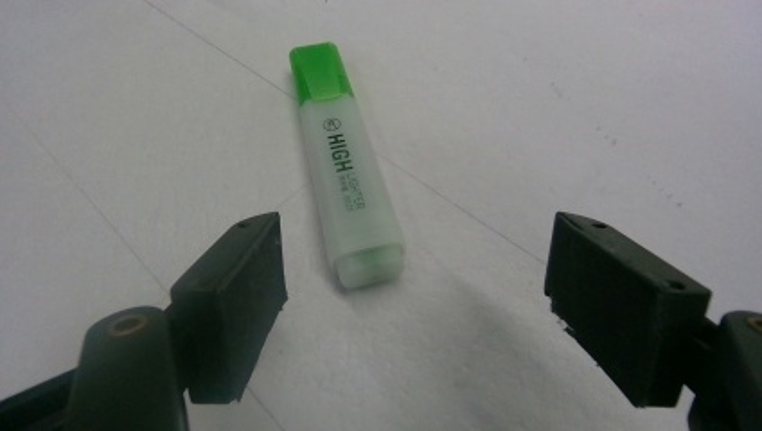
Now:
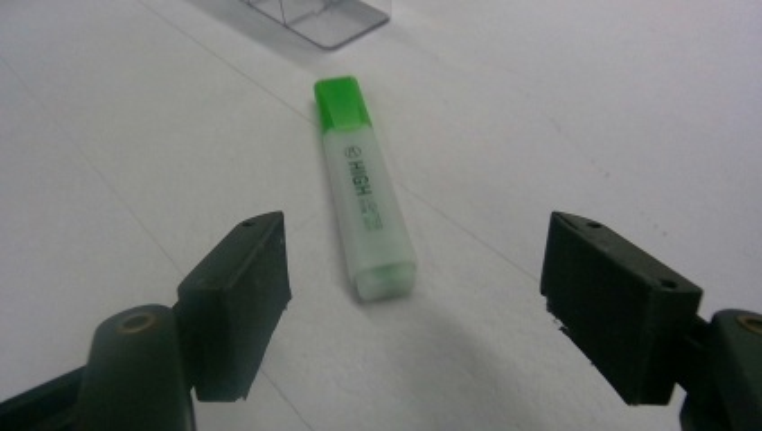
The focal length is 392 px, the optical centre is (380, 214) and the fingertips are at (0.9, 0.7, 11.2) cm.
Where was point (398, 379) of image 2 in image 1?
[386, 376]
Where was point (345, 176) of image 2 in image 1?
[324, 151]
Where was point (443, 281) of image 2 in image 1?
[434, 263]
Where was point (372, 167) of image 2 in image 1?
[354, 141]
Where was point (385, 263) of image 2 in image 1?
[369, 246]
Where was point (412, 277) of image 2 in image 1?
[400, 261]
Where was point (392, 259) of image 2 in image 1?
[377, 241]
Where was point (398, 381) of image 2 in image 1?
[386, 378]
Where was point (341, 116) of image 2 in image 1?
[318, 86]
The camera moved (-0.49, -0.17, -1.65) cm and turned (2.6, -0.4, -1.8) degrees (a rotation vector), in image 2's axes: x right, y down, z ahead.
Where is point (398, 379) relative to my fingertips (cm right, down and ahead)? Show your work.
Match in image 1: (386, 376)
Lens distortion: small
Corrected for the turn = (386, 376) rotated by (-2.6, 0.4, 1.8) degrees = (383, 397)
Parallax in y = 397 - 379 = 18 px
Pixels from centre = 397 - 214 = 183 px
Depth = (focal length * move down - pixels from centre * move ahead) / parallax = (392 * (-0.17) - 183 * (-1.65)) / 18 = (-66.64 - (-301.95)) / 18 = 235.31 / 18 = 13.1 cm
Right of the camera = (x - centre x) * depth / focal length = (398 - 380) * 13.1 / 392 = 0.6 cm
Down from the camera = (y - centre y) * depth / focal length = (379 - 214) * 13.1 / 392 = 5.5 cm
Offset = (right, down, depth) - fingertips = (0.6, 5.5, 13.1) - (0.9, 0.7, 11.2) = (-0.3, 4.8, 1.9) cm
Between the fingers? no
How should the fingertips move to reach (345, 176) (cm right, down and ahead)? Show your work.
Match in image 1: (324, 151)
Lens distortion: small
Corrected for the turn = (324, 151) rotated by (-2.6, 0.4, 1.8) degrees = (329, 168)
Parallax in x = 329 - 345 = -16 px
Pixels from centre = 329 - 380 = -51 px
Depth = (focal length * move right - pixels from centre * move ahead) / parallax = (392 * (-0.49) - (-51) * (-1.65)) / (-16) = (-192.08 - 84.15) / (-16) = -276.23 / (-16) = 17.3 cm
Right of the camera = (x - centre x) * depth / focal length = (345 - 380) * 17.3 / 392 = -1.5 cm
Down from the camera = (y - centre y) * depth / focal length = (176 - 214) * 17.3 / 392 = -1.7 cm
Offset = (right, down, depth) - fingertips = (-1.5, -1.7, 17.3) - (0.9, 0.7, 11.2) = (-2.4, -2.4, 6.1) cm
Between the fingers? no
